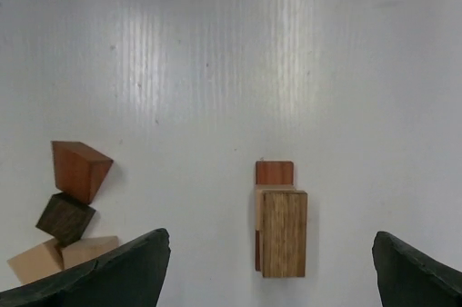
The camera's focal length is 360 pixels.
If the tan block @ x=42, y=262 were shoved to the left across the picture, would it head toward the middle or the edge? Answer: The edge.
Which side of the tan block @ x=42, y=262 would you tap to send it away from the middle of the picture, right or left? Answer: Right.
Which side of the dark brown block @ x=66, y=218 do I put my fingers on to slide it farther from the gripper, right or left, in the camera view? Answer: Right.
